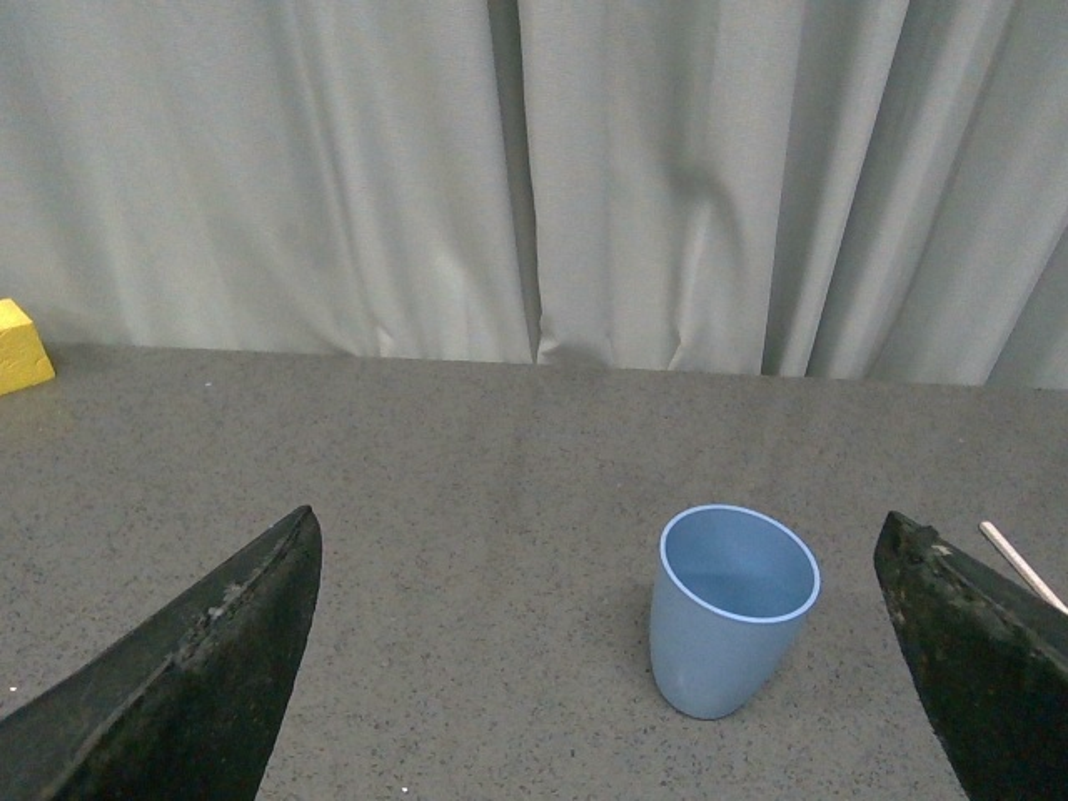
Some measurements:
Measured across, the blue cup at x=736, y=591 comes to 7.0 cm.
The longest visible dimension of the blue cup at x=736, y=591 is 11.4 cm.
Relative to the camera, the blue cup at x=736, y=591 sits at a depth of 37.7 cm.
